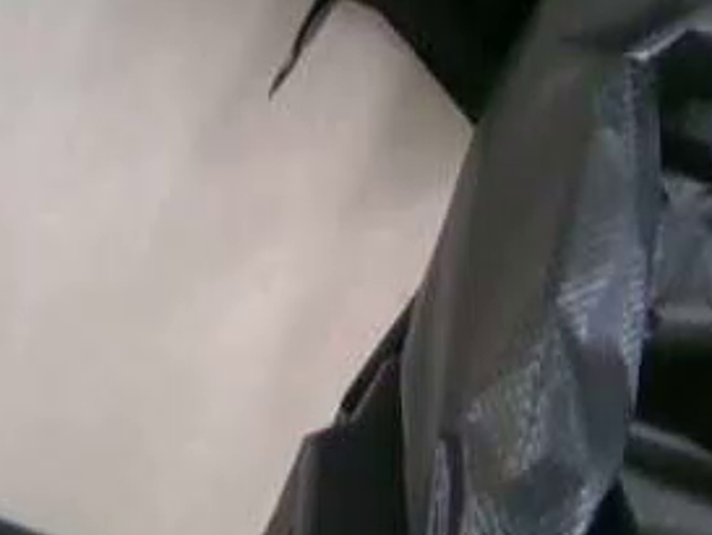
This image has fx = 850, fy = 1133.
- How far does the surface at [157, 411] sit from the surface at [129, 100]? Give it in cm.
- Just about 15.7 cm.
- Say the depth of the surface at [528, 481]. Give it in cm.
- The camera is 9.3 cm from the surface at [528, 481].
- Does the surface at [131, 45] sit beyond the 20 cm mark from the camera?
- Yes.
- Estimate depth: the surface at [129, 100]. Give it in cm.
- 39.5 cm or so.
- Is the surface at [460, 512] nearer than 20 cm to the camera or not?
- Yes.
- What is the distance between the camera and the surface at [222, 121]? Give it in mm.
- It's about 406 mm away.
